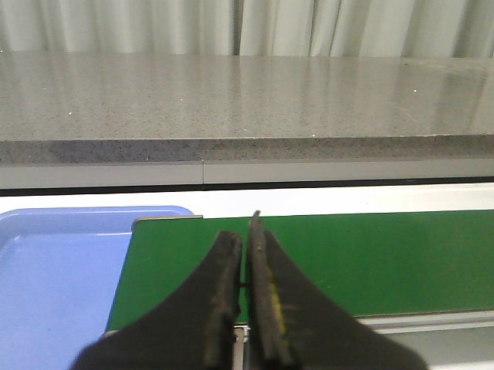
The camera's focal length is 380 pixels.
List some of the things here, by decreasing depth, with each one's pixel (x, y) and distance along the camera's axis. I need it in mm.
blue plastic bin: [60, 268], 454 mm
green board: [398, 263], 378 mm

